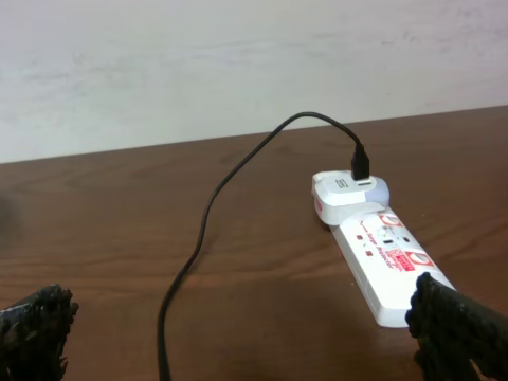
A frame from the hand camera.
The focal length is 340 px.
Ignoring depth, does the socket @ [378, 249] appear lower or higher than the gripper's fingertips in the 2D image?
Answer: higher
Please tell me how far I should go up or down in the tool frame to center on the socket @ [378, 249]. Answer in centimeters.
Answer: down by 10.5 centimeters
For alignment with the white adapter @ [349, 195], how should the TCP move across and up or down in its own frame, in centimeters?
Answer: right by 11.1 centimeters, then down by 7.0 centimeters
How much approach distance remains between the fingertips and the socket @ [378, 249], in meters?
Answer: 0.185 meters
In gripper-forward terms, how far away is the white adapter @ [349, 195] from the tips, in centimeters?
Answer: 22.5 centimeters
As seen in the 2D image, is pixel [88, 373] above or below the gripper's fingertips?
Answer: below
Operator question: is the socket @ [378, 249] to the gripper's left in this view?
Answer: nope
